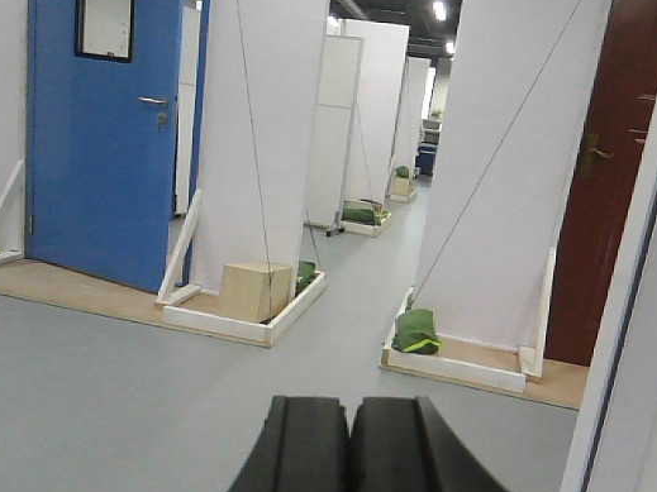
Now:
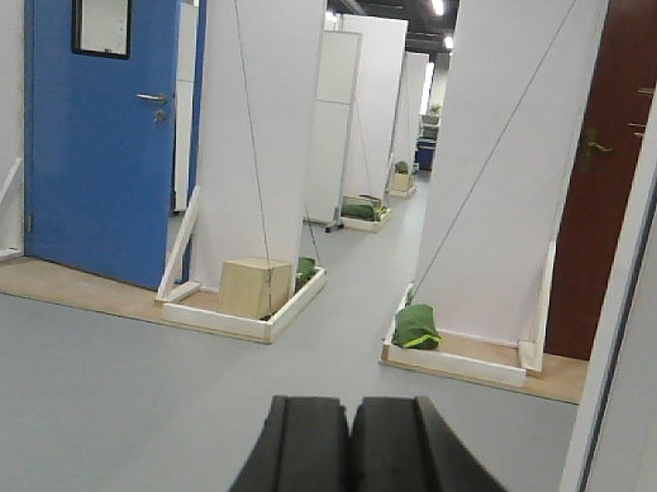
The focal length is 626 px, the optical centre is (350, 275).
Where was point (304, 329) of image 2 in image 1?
[304, 333]
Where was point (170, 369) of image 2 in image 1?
[169, 372]
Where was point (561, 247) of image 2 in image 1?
[561, 253]
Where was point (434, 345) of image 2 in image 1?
[434, 350]
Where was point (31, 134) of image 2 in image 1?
[32, 136]
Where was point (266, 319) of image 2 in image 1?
[266, 322]
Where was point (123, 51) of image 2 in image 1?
[125, 54]
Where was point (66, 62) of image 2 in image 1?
[68, 65]
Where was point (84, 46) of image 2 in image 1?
[86, 49]
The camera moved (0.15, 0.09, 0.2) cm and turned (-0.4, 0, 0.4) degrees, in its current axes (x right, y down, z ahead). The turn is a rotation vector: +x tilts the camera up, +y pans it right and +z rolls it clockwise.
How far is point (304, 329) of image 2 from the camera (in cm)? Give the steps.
Same point in image 1: (304, 333)
Lens distortion: small
With the camera's turn undone = (304, 333) rotated by (0.4, 0, -0.4) degrees = (304, 329)
Shift in x = 304 − 304 = 0 px, too small to triangulate
Depth ≈ 313.1 cm
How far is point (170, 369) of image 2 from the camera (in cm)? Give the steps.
Same point in image 1: (169, 372)
Lens distortion: small
With the camera's turn undone = (169, 372) rotated by (0.4, 0, -0.4) degrees = (170, 369)
Shift in x = 170 − 170 = 0 px, too small to triangulate
Depth ≈ 248.9 cm
